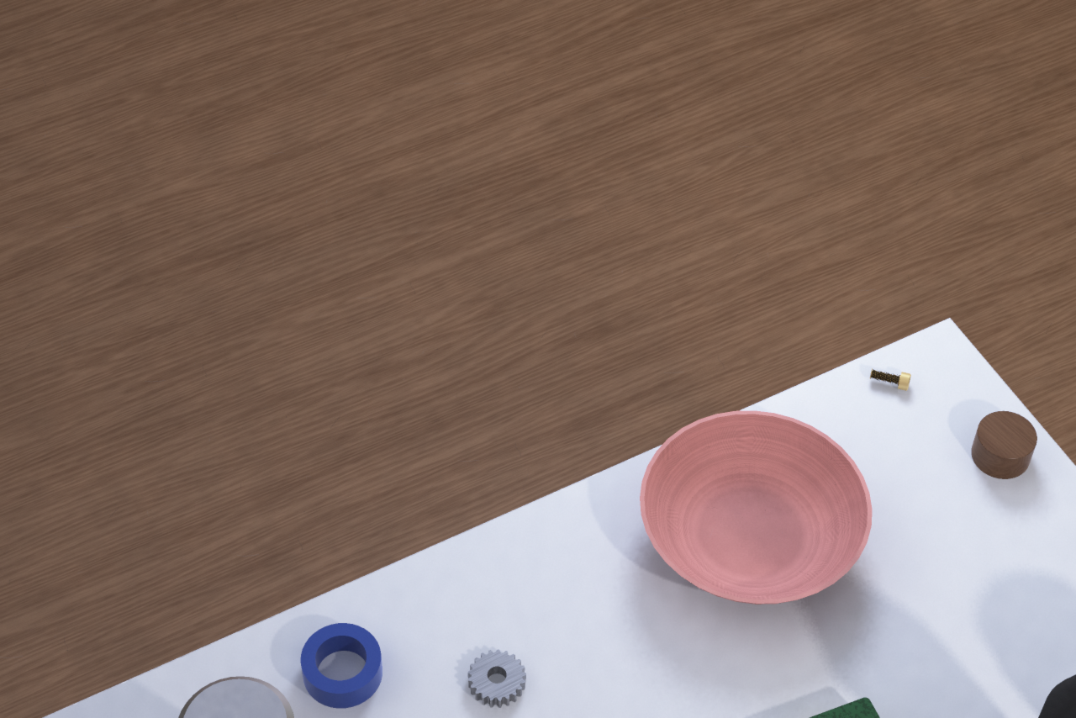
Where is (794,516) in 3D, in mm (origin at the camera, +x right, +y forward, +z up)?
(171, 1369, -105)

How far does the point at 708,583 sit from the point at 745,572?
33mm

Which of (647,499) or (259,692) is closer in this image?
(259,692)

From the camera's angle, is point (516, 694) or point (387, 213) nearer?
point (516, 694)

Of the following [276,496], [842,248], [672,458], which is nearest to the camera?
[672,458]

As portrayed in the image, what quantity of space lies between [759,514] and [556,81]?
1.209 meters

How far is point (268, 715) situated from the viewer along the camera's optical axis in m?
1.142

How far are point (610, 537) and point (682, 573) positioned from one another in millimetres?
76

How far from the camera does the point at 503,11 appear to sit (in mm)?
2566

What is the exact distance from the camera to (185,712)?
3.747 ft

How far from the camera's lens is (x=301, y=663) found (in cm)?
127.9

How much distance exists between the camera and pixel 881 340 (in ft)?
7.378

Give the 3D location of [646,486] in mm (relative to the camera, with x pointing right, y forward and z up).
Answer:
(71, 1343, -83)

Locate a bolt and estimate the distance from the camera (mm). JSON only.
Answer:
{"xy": [893, 378], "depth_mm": 1436}

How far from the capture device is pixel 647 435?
2.166 meters

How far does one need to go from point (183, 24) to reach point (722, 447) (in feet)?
4.500

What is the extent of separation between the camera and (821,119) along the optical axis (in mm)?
2456

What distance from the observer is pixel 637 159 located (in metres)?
2.412
